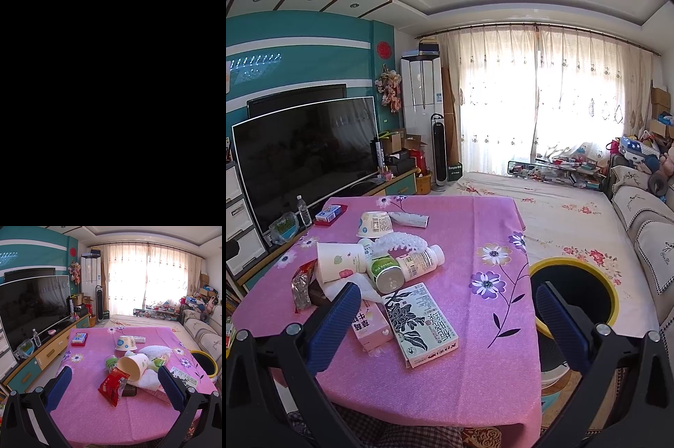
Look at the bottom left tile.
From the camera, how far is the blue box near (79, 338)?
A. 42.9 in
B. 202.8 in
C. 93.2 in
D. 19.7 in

D.

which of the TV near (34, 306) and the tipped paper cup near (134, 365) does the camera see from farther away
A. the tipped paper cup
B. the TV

B.

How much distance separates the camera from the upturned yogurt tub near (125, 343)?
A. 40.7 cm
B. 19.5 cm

A.

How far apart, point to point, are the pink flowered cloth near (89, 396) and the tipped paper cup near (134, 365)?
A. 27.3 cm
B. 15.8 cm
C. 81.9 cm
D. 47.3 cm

B.

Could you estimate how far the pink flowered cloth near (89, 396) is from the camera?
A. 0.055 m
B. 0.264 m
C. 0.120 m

B.

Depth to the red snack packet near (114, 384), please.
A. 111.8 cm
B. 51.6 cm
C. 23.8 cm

C.

